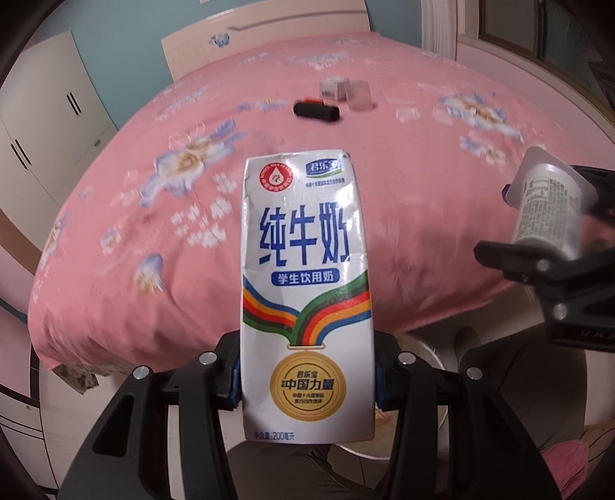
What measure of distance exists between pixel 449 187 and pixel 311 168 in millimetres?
218

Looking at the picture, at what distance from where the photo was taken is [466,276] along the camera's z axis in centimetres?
23.8

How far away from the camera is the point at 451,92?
39.6 cm

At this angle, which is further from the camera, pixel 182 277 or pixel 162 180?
pixel 162 180

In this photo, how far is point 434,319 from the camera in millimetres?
296

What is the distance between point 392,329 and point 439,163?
0.227m

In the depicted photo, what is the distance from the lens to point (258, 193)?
0.303 feet

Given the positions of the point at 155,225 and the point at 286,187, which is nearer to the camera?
the point at 286,187

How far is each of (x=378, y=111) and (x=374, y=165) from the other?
0.609 ft

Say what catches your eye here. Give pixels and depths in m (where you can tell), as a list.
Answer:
- white milk carton (306, 277): 0.083 m
- small white box (333, 89): 0.382 m
- clear plastic cup (359, 96)
- round bin (427, 358)
- white wardrobe (50, 127)
- pink flowered bedspread (410, 199): 0.230 m

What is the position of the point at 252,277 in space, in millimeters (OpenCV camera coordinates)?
(-21, 8, 84)

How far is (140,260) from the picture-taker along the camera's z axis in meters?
0.246

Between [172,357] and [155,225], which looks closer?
[172,357]

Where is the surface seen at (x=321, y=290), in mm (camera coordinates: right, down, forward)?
(4, 12, 81)

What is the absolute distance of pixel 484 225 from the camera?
0.713 ft

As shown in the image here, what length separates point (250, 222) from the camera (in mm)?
89

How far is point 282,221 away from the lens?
0.291ft

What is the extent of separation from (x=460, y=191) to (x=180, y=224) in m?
0.351
